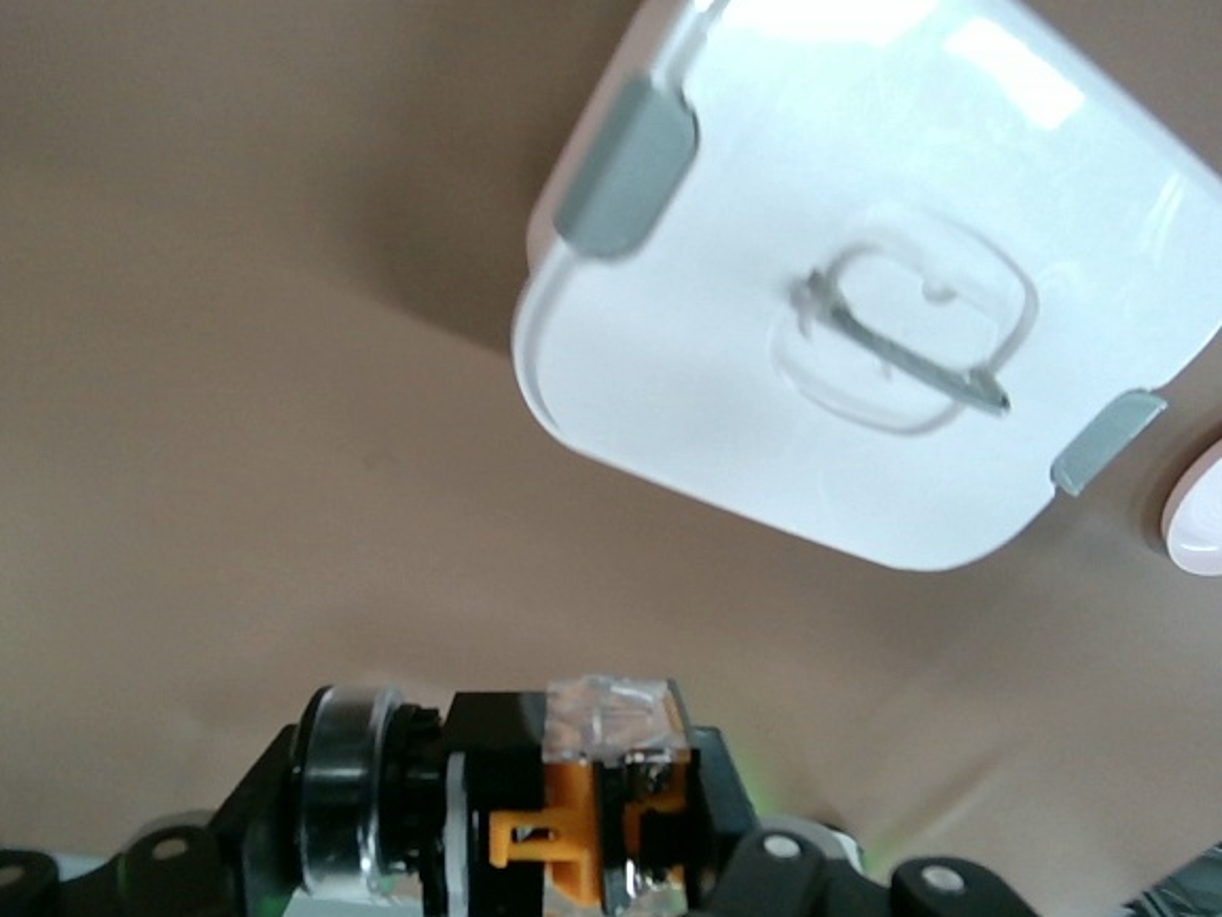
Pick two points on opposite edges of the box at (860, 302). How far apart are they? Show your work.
Physical size ≈ 24.3 cm
Edges: (753, 517), (1011, 0)
Size in the image = √((1011 - 753)² + (517 - 0)²) = 578 px
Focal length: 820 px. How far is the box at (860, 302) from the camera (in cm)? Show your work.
Depth = focal length × physical size / size in the image = 820 × 24.3 / 578 = 34.5 cm
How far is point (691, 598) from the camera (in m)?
0.679
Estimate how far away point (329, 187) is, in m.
0.440
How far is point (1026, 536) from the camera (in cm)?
71.3
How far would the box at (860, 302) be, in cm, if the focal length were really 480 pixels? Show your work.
Depth = focal length × physical size / size in the image = 480 × 24.3 / 578 = 20.2 cm
